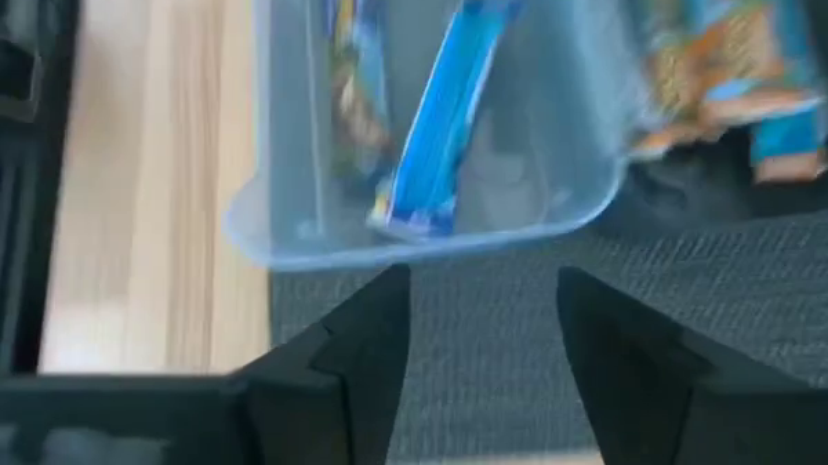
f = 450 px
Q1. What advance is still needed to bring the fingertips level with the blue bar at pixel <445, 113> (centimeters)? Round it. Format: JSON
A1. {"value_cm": 12}

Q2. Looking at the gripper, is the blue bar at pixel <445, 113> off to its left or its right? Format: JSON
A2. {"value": "left"}

